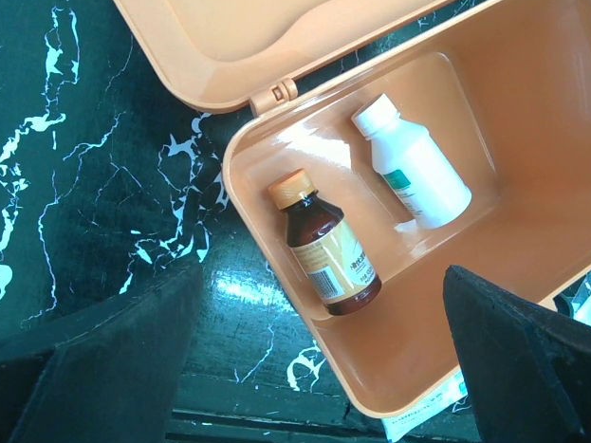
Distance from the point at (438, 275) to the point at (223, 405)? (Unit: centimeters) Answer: Around 18.7 centimeters, point to point.
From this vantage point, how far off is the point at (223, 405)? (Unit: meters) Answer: About 0.309 meters.
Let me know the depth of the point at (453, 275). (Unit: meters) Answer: Approximately 0.134 meters.
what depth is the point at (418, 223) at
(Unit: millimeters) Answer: Its depth is about 299 millimeters.
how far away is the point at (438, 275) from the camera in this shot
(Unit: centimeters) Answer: I'd estimate 29.5 centimeters.
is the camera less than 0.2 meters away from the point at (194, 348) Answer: no
